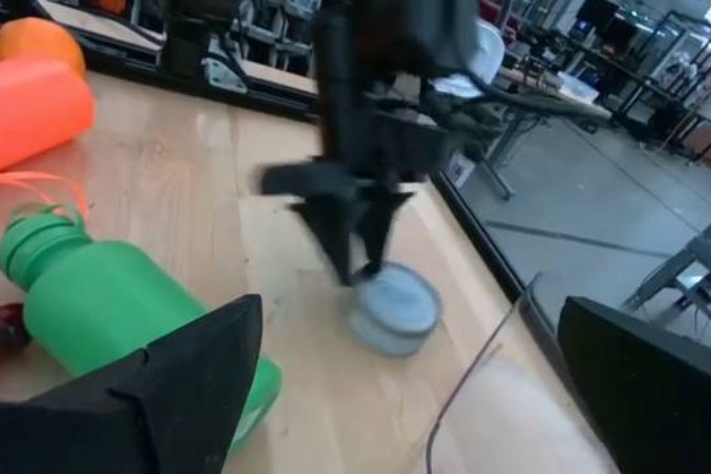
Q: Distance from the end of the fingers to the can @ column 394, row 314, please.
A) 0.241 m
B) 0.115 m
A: A
